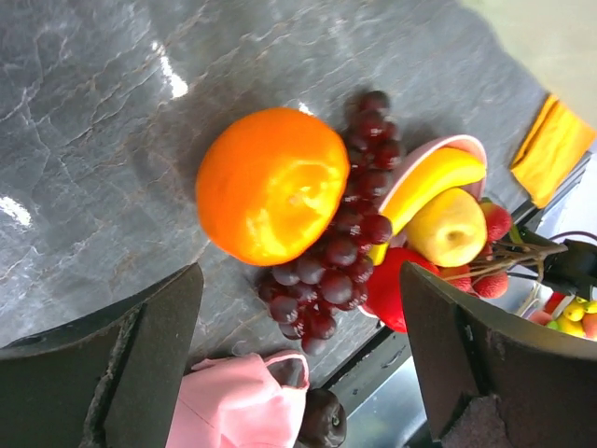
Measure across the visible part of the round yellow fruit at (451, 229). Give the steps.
Real size ≈ 6.7 cm
Opposite edges: (425, 256), (477, 203)
Apparent size = √((477 − 425)² + (256 − 203)²) = 74 px
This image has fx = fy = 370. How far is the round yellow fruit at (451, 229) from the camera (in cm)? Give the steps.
Depth = focal length × real size / apparent size = 370 × 6.7 / 74 = 33.5 cm
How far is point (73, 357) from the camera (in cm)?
6.6
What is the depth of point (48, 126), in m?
0.150
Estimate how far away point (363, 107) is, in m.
0.252
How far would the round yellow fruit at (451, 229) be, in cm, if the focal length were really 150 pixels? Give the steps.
Depth = focal length × real size / apparent size = 150 × 6.7 / 74 = 13.6 cm
